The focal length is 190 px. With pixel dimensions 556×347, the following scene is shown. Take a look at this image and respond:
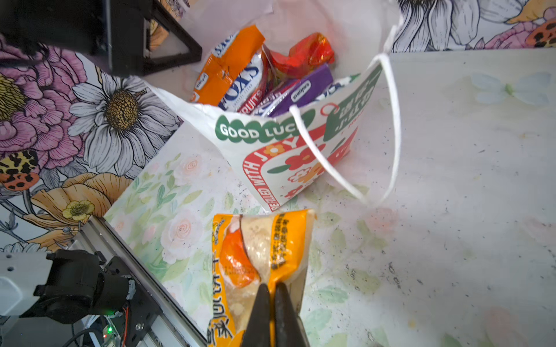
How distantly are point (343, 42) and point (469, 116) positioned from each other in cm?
30.4

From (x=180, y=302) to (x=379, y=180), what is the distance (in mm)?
411

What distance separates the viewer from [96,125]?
529 mm

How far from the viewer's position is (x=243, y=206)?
412 mm

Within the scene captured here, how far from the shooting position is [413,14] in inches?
17.59

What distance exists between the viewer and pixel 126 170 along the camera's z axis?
0.615 m

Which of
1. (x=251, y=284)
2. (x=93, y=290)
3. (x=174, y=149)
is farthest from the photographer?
(x=174, y=149)

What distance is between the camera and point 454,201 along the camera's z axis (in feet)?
0.952

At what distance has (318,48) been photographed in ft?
0.773

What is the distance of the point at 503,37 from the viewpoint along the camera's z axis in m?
0.407

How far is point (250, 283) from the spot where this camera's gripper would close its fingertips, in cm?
1.1

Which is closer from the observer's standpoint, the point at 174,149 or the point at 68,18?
the point at 68,18

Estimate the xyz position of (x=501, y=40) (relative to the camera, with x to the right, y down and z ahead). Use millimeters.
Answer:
(479, -283, 410)

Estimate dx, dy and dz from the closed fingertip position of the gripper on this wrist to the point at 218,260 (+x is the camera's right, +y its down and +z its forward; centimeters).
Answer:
(-2.8, -1.1, 1.2)

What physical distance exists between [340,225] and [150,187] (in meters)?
0.513

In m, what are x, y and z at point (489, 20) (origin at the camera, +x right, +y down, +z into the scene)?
(0.441, -0.311, 0.398)

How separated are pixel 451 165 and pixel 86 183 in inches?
33.04

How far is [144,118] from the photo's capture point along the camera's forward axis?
2.023ft

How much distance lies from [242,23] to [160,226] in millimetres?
423

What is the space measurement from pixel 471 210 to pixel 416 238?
0.085m

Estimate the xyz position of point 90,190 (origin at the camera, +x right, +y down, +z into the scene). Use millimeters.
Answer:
(-516, 16, 553)

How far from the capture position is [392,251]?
0.931 ft

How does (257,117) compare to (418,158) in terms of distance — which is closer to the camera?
(257,117)

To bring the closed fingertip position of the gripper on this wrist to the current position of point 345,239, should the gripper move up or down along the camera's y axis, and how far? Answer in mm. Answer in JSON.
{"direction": "down", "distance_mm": 34}

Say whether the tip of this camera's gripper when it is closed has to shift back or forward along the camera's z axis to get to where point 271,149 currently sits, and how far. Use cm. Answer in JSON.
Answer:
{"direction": "forward", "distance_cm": 7.9}

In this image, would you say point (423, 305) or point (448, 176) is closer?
point (423, 305)

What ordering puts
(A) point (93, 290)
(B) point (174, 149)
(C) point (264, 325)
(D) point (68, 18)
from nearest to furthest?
(C) point (264, 325)
(D) point (68, 18)
(A) point (93, 290)
(B) point (174, 149)
